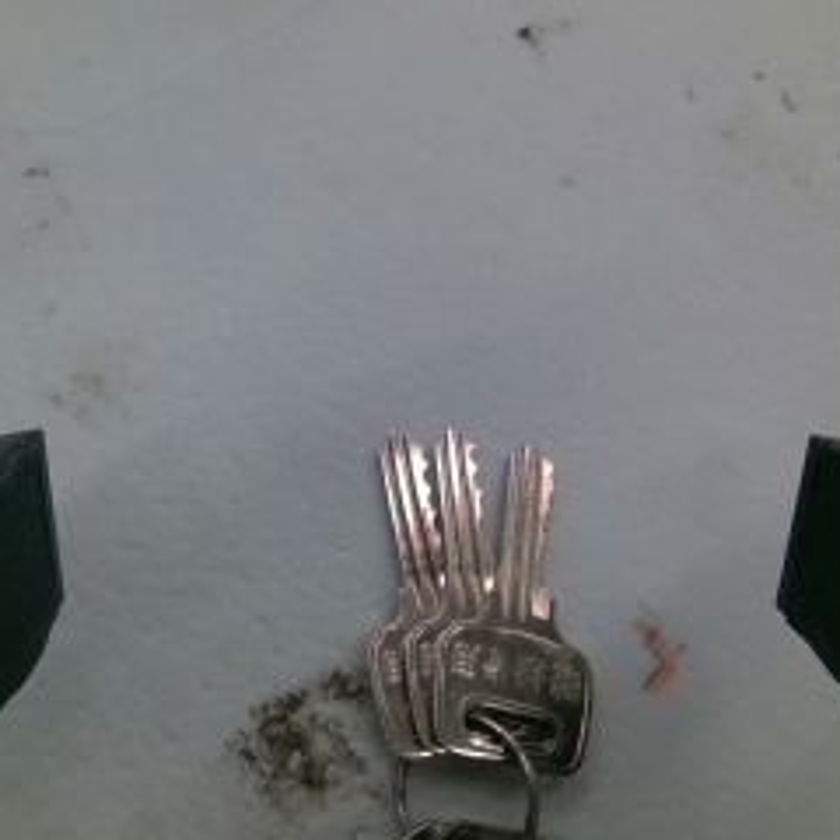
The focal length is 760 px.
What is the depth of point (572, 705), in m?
0.112
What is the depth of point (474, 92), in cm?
16.8
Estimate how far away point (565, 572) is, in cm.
12.5
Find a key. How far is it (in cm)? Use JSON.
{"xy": [516, 673], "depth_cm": 11.3}
